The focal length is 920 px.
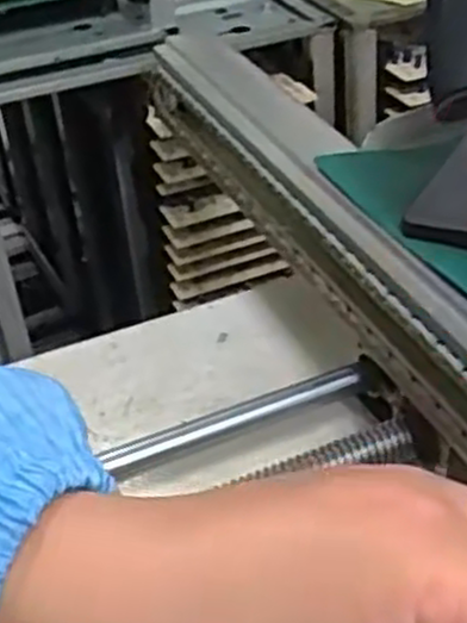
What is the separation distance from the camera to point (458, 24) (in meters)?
0.358

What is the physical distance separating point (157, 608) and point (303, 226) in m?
0.290

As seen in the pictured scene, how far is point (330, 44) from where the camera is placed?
76.9 cm

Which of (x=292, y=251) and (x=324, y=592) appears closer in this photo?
(x=324, y=592)

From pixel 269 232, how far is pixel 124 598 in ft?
1.096

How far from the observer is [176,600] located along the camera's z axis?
0.643 feet

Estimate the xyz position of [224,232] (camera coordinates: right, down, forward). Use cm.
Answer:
(-0.7, -6.7, 78.0)

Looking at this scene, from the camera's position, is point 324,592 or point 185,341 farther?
point 185,341

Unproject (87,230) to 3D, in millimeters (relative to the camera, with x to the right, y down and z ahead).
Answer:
(-239, -133, 1518)

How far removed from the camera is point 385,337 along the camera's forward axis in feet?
1.347

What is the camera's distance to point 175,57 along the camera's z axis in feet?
2.004

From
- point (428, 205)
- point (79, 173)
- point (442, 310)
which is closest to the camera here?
point (442, 310)

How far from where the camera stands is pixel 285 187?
0.473m

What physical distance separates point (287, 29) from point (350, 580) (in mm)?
626

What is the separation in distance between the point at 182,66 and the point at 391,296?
275mm

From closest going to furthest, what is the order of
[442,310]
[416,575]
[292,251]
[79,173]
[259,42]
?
[416,575]
[442,310]
[292,251]
[259,42]
[79,173]

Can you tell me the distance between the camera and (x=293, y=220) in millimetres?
474

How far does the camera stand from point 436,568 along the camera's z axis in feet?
0.597

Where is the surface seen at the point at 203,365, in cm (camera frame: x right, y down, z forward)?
(-1.8, 3.2, 55.5)

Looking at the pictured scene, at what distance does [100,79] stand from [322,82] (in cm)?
21.0

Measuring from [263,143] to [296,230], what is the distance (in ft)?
0.187

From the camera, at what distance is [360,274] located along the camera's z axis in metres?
0.417

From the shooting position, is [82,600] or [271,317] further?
[271,317]
